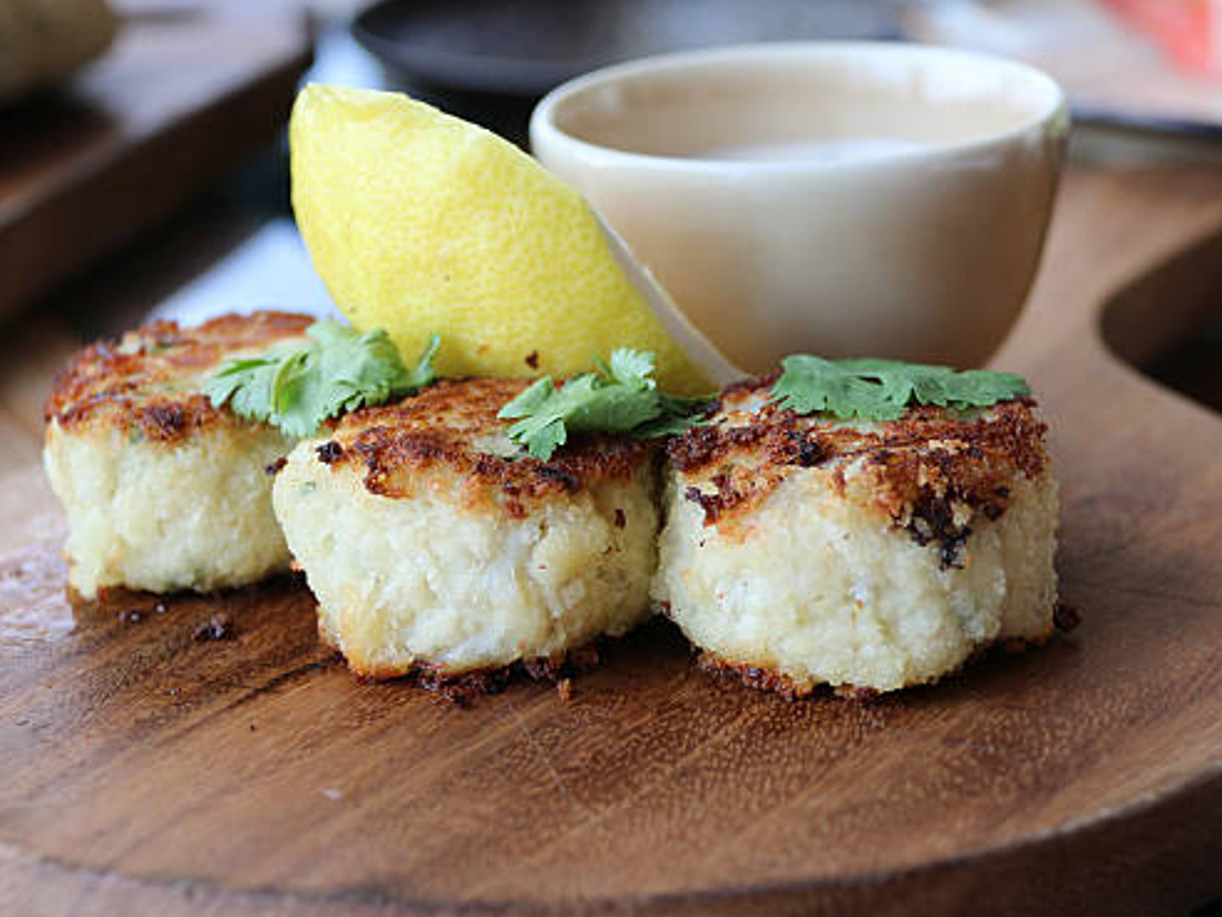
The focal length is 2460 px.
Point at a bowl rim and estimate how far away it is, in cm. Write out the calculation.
Pixel: (788, 50)
Endpoints: (535, 115), (1061, 95)
Apparent span = √((1061 − 535)² + (115 − 95)²) = 526 px
True span ≈ 8.5 cm
Distance = focal length × true span / apparent span = 2460 × 8.5 / 526 = 39.8 cm
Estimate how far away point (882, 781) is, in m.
0.304
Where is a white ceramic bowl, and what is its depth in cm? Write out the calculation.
Pixel: (820, 192)
Endpoints: (532, 147), (1044, 222)
Apparent span = √((1044 − 532)² + (222 − 147)²) = 517 px
True span ≈ 8.1 cm
Distance = focal length × true span / apparent span = 2460 × 8.1 / 517 = 38.5 cm
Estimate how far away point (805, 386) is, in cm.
34.3
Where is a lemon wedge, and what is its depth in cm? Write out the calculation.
Pixel: (473, 249)
Endpoints: (289, 140), (721, 383)
Apparent span = √((721 − 289)² + (383 − 140)²) = 496 px
True span ≈ 7.1 cm
Distance = focal length × true span / apparent span = 2460 × 7.1 / 496 = 35.2 cm
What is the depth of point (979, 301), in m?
0.391
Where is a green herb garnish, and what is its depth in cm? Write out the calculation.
Pixel: (885, 386)
Endpoints: (773, 386), (1029, 391)
Apparent span = √((1029 − 773)² + (391 − 386)²) = 256 px
True span ≈ 3.6 cm
Distance = focal length × true span / apparent span = 2460 × 3.6 / 256 = 34.6 cm
